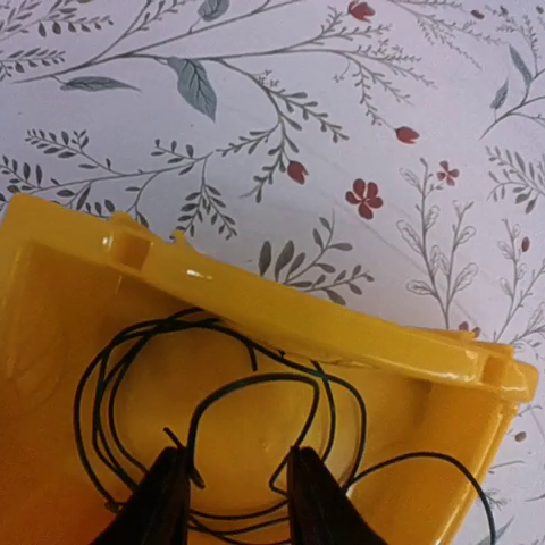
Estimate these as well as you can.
What vertical offset, in the gripper frame, lies between the yellow bin at (73, 277) and the gripper's approach axis?
Answer:
1.7 inches up in the tool frame.
Compute the distance along the gripper's forward axis from the finger tips to the yellow bin at (73, 277).
Answer:
0.9 inches forward.
In this wrist-cam shot, is the yellow bin at (73, 277) right of the fingers?
Answer:
No.
